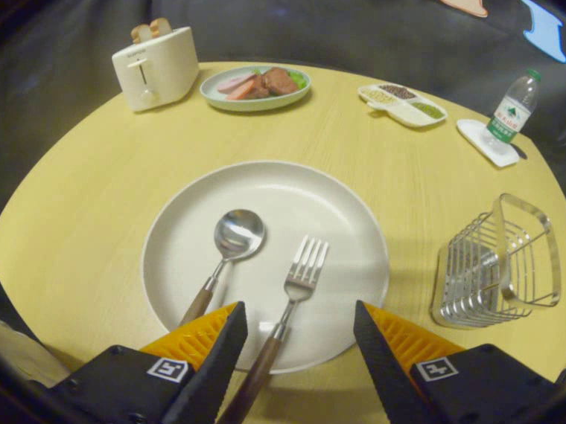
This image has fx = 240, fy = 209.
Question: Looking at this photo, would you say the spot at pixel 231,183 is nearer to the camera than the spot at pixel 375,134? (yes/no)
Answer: yes

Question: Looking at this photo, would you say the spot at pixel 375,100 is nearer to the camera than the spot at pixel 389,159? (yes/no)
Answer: no

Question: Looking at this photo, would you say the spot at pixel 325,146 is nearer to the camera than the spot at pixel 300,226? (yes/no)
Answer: no

